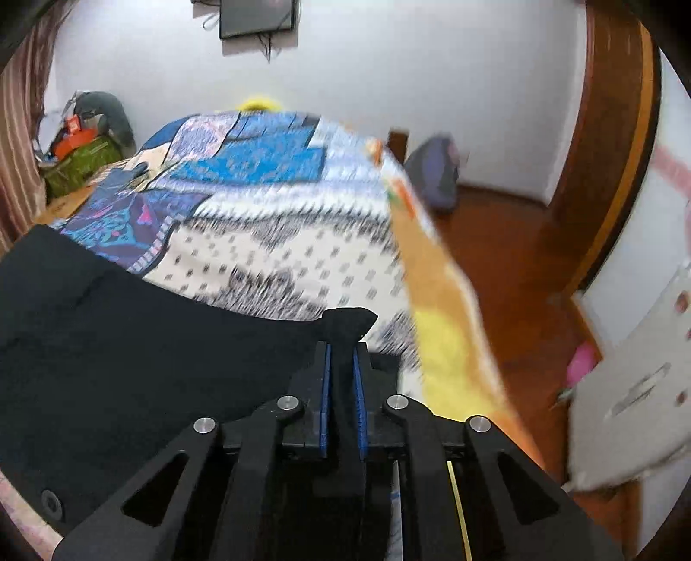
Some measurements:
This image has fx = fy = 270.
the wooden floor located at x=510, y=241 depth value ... 124.4 centimeters
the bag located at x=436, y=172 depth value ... 123.4 centimeters
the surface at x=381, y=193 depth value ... 33.9 centimeters
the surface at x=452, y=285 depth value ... 25.9 centimeters
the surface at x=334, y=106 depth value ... 121.2 centimeters
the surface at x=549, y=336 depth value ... 81.1 centimeters
